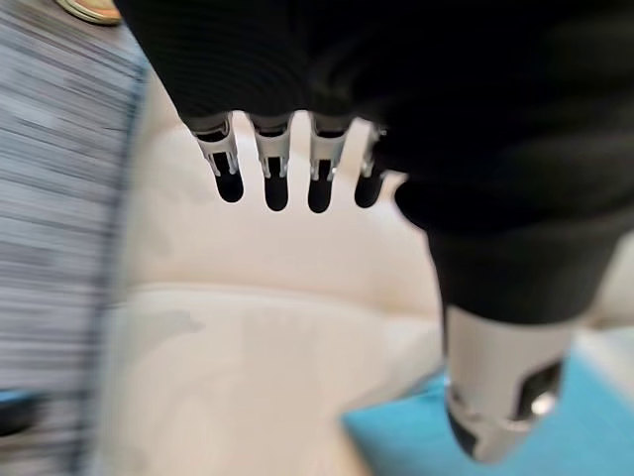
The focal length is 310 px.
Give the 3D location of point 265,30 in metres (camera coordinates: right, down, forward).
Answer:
(-0.012, -0.048, 0.066)

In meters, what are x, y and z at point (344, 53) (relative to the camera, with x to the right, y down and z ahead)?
(0.004, -0.043, 0.066)

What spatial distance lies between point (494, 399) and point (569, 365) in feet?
1.335

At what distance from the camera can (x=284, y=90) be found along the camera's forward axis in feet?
0.267

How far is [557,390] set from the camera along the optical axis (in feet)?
0.228

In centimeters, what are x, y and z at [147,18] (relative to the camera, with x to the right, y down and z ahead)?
(-3.6, -4.9, 6.4)

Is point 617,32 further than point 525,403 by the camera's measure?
No

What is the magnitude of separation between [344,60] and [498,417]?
87 mm

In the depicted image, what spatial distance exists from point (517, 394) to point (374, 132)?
0.068 meters

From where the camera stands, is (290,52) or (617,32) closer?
(617,32)

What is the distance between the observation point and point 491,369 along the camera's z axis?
65 millimetres

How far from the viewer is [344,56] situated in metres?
0.066

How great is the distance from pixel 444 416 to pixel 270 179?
0.262 meters

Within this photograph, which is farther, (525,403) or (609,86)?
(525,403)

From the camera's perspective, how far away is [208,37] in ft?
0.218

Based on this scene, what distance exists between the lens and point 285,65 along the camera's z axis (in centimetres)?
7.4

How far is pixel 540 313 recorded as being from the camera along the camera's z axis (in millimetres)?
56

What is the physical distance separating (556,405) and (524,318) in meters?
0.345

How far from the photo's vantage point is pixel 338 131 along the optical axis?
12.1cm

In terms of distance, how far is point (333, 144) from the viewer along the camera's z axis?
134 millimetres
